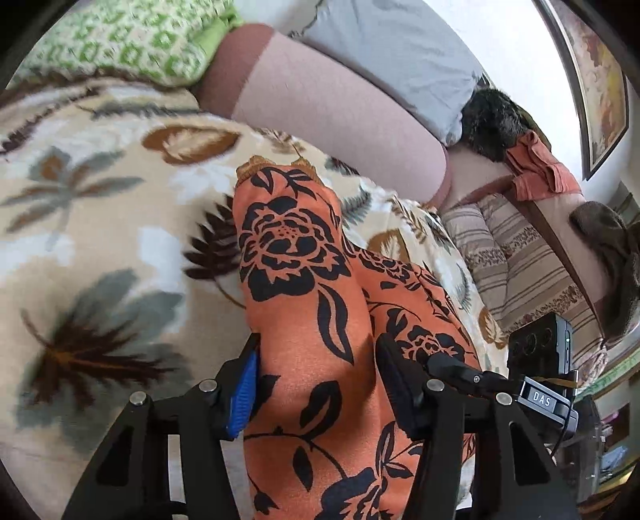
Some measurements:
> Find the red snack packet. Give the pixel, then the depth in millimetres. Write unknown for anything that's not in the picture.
unknown
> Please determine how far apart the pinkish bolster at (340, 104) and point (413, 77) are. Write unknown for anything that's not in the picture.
292 millimetres
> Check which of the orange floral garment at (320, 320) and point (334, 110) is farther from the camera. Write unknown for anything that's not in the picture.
point (334, 110)
